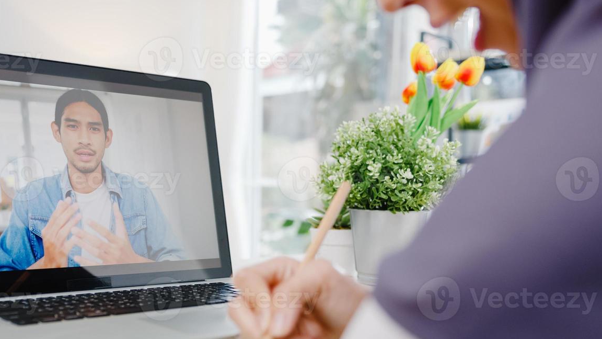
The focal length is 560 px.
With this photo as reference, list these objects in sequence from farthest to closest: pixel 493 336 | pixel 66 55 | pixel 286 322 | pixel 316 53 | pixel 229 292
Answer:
pixel 316 53, pixel 66 55, pixel 229 292, pixel 286 322, pixel 493 336

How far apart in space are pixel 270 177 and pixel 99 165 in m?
3.15

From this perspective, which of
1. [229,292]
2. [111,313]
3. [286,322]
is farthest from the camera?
[229,292]

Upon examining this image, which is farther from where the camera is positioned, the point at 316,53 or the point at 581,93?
the point at 316,53

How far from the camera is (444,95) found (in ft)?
4.03

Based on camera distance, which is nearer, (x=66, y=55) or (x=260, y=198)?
(x=66, y=55)

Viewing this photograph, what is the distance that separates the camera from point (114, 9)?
11.5 feet

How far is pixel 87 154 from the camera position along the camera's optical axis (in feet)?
2.68

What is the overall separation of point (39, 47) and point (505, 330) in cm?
339

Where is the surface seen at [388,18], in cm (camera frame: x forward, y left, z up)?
(365, -55, 96)

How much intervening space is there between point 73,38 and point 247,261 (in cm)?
258

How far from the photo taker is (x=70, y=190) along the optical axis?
31.1 inches

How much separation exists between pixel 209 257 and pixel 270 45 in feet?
10.5

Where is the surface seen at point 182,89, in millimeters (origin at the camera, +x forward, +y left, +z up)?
(938, 201, 134)

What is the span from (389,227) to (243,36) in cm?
297

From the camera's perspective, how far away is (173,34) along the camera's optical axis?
3.78 meters

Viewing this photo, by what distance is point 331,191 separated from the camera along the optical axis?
100 centimetres

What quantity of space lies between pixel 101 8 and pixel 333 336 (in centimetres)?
342

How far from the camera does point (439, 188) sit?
980 mm

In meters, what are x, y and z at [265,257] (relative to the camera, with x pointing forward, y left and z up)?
(1.47, 0.09, -0.23)

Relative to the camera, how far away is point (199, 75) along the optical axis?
386 centimetres

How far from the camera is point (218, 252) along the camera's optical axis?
920 mm
